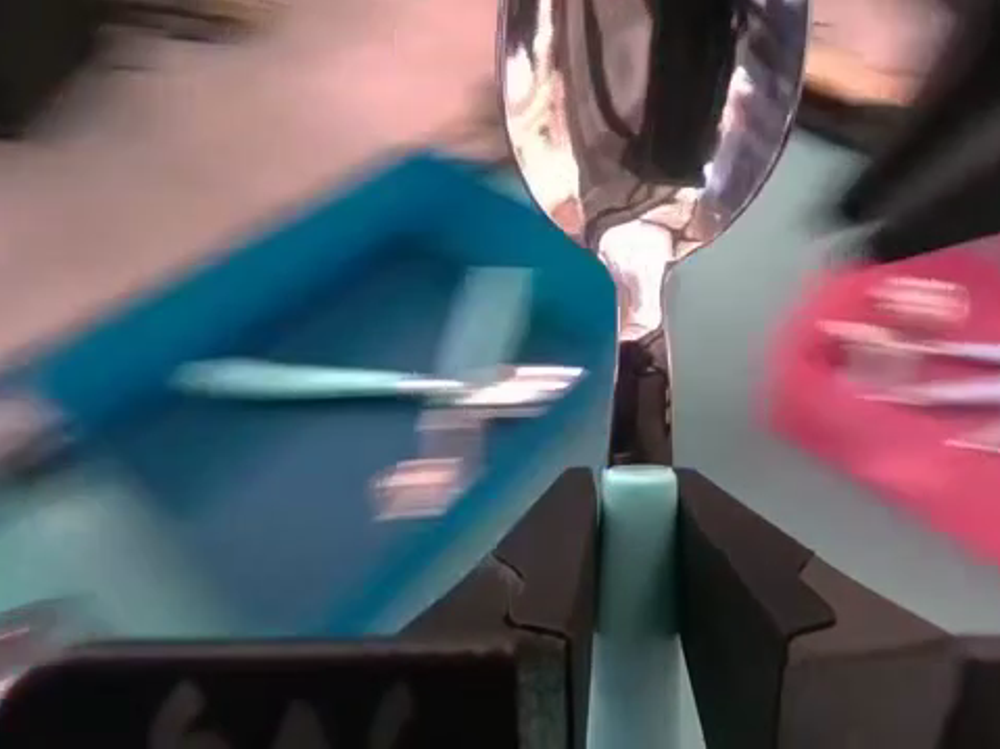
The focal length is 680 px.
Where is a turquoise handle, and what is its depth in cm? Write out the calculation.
Pixel: (232, 376)
Edge pixels: (174, 375), (426, 389)
Apparent size = √((426 - 174)² + (389 - 375)²) = 252 px
True size ≈ 13.2 cm
Depth = focal length × true size / apparent size = 680 × 13.2 / 252 = 35.6 cm
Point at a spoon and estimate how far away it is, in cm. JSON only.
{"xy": [650, 84], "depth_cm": 10.0}
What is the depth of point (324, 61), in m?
2.330
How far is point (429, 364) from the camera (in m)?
0.389
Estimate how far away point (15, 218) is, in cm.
173.2
